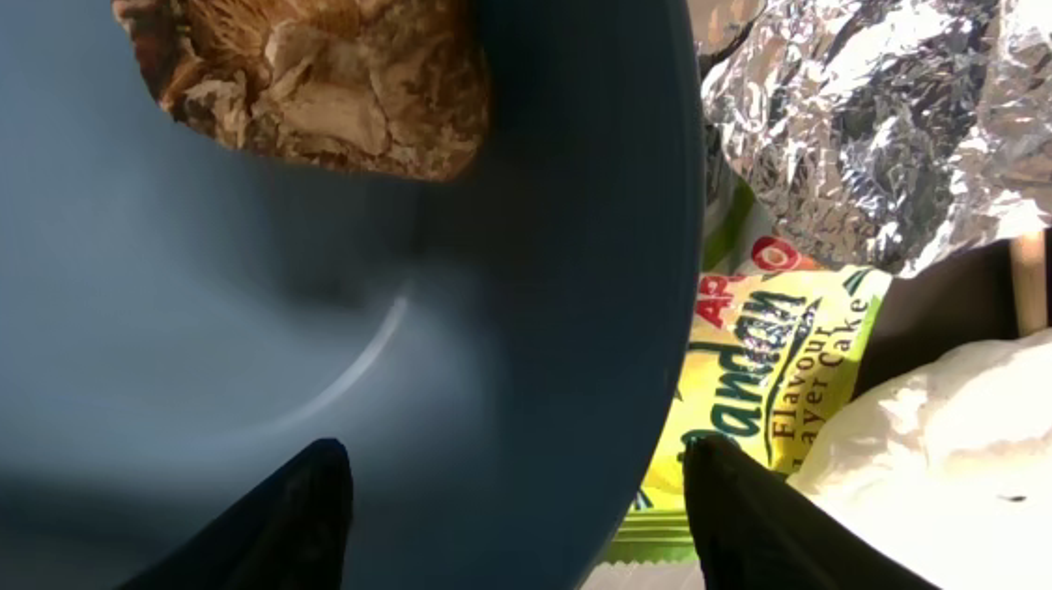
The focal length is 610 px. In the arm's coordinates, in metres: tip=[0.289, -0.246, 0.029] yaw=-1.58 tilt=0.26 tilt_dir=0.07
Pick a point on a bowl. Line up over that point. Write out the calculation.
Bowl: pixel (200, 307)
Going straight down, the gripper lands at: (513, 456)
Error right in the image ≈ -0.067 m
Error up in the image ≈ 0.015 m
Image right, in the arm's axes = (cos(yaw), sin(yaw)) = (cos(-1.58), sin(-1.58)) = (-0.009, -1.000)
Image up, in the arm's axes = (-sin(yaw), cos(yaw)) = (1.000, -0.009)
Move = error right × image right + error up × image up = -0.067 × (-0.009, -1.000) + 0.015 × (1.000, -0.009) = (0.016, 0.067) m
Target = tip + move = (0.289, -0.246) + (0.016, 0.067) = (0.305, -0.179) m
Distance to move = √(0.016² + 0.067²) = 0.069 m
Already lined up (within 0.02 m)? 0.069 ≥ 0.02, so no
